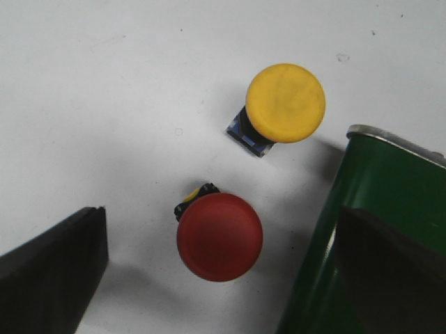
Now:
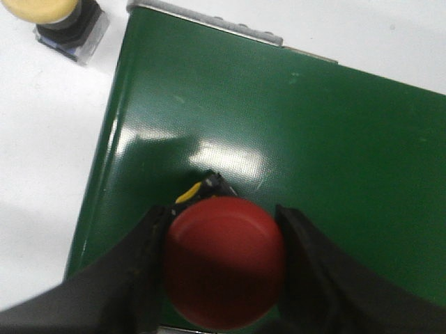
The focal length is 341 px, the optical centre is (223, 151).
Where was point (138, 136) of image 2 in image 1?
hidden
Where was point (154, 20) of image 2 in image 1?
[381, 151]
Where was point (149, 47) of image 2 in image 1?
[373, 177]
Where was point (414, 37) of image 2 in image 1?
out of view
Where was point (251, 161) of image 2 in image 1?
out of view
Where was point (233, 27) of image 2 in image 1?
out of view
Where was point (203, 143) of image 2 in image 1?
hidden
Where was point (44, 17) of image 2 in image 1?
[283, 135]
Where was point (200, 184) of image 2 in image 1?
out of view
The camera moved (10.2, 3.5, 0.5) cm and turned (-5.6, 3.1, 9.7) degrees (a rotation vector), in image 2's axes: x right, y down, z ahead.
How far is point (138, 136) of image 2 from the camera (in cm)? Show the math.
Same point in image 1: hidden, so can't triangulate
Depth by eye ≈ 17.0 cm
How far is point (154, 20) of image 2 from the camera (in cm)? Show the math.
Same point in image 1: (381, 151)
Lens distortion: small
With the camera's turn undone = (381, 151) rotated by (5.6, -3.1, -9.7) degrees = (355, 93)
Shift in x = 355 − 154 = 201 px
Pixels from centre = 355 − 223 = 132 px
Depth = (focal length × move right − pixels from centre × move ahead) / shift = (341 × 10.2 − 132 × 0.5) / 201 = (3478.2 − 66) / 201 = 3412.2 / 201 = 17.0 cm
